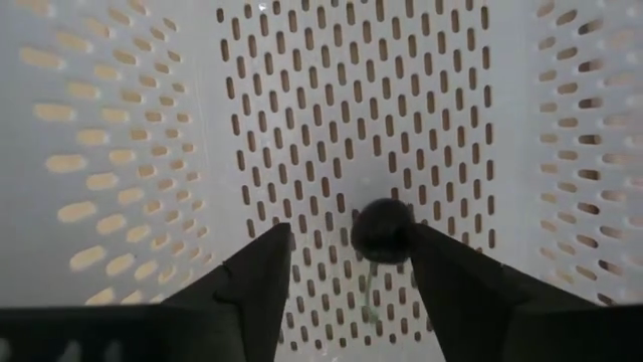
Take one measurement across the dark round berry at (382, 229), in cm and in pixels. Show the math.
Physical size ≈ 2.3 cm
Edge pixels: (380, 262), (384, 198)
Apparent size = √((384 − 380)² + (262 − 198)²) = 64 px
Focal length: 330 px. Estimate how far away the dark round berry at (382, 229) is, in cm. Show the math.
Depth = focal length × physical size ÷ apparent size = 330 × 2.3 ÷ 64 = 11.9 cm
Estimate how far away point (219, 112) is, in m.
0.123
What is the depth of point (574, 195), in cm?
10.8
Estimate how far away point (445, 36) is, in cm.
11.6
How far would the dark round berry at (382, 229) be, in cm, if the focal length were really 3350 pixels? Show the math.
Depth = focal length × physical size ÷ apparent size = 3350 × 2.3 ÷ 64 = 120.4 cm
